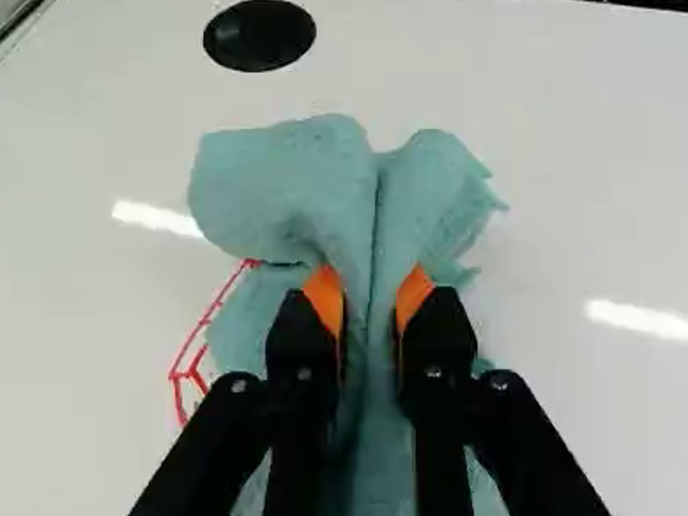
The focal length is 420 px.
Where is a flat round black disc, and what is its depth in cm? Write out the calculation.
Pixel: (260, 32)
Endpoints: (202, 36), (315, 36)
Size in pixels = 315 - 202 = 113 px
Real size ≈ 8.6 cm
Distance from the camera = focal length · real size / size in pixels = 420 · 8.6 / 113 = 32.0 cm
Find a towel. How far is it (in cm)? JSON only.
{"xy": [282, 186], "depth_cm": 17.2}
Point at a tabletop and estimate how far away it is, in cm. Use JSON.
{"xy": [674, 191], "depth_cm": 25.8}
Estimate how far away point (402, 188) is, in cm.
16.3
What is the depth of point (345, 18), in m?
0.334
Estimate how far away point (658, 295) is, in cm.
22.1
